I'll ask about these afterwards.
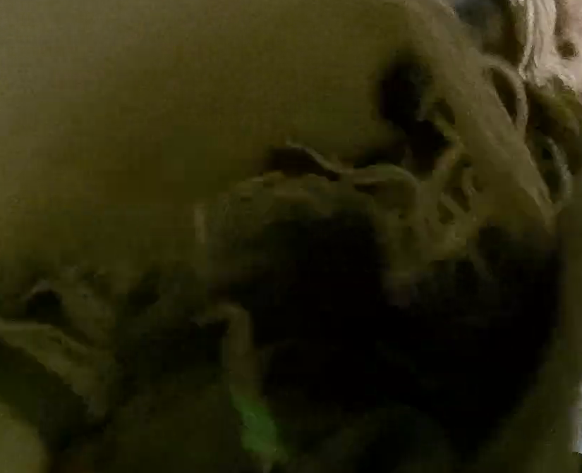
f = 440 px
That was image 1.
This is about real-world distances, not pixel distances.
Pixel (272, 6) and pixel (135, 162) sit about 3.6 cm from each other.
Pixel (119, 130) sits 7.2 cm from the camera.
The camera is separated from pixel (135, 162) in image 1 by 7.6 cm.
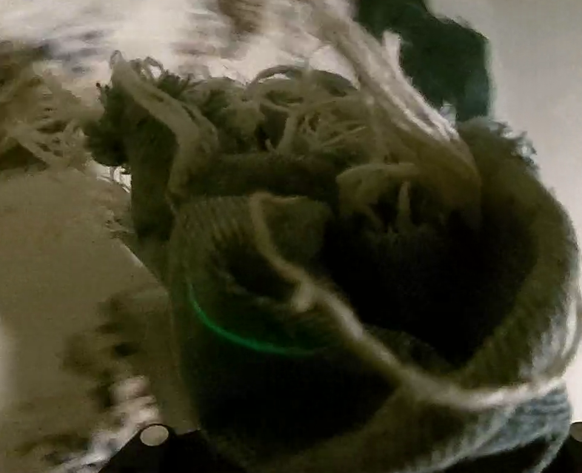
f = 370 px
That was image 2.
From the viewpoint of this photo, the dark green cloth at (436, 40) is 99.4 cm away.
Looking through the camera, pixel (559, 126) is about 124.1 cm away.
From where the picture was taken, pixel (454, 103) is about 108.5 cm away.
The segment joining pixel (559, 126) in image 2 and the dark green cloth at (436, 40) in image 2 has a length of 76.5 cm.
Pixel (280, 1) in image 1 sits 6.8 cm from the camera.
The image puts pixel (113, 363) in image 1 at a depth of 8.2 cm.
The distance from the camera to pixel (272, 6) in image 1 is 6.8 cm.
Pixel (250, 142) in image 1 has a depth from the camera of 7.9 cm.
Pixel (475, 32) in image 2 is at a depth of 109.6 cm.
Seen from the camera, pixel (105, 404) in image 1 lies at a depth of 8.1 cm.
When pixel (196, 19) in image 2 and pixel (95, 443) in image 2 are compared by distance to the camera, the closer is pixel (95, 443) in image 2.
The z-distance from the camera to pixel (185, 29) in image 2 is 46.7 cm.
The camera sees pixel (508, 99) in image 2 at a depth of 134.8 cm.
